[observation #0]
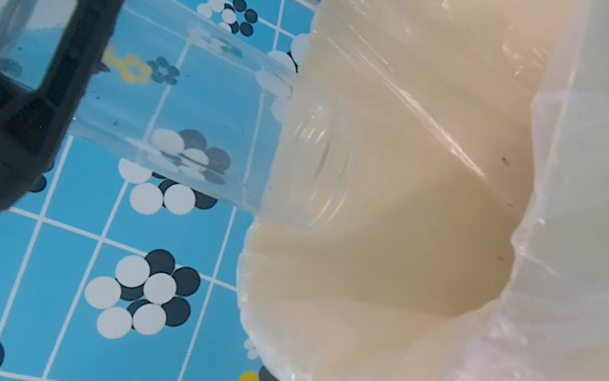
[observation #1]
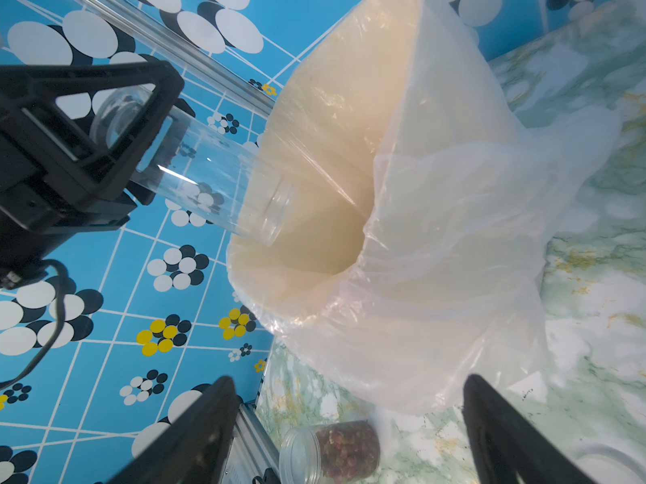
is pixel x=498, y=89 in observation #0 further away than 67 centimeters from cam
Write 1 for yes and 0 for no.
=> 0
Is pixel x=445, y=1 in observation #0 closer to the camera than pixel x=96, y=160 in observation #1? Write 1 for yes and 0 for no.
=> 0
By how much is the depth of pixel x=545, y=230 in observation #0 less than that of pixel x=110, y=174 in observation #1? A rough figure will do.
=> 5 centimeters
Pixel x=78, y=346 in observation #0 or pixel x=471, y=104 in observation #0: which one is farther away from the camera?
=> pixel x=78, y=346 in observation #0
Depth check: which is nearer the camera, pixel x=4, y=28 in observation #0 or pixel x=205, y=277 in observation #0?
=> pixel x=4, y=28 in observation #0
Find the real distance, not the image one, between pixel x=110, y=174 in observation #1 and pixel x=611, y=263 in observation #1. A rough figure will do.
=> 39 centimeters
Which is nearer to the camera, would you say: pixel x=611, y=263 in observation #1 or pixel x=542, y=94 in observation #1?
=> pixel x=611, y=263 in observation #1
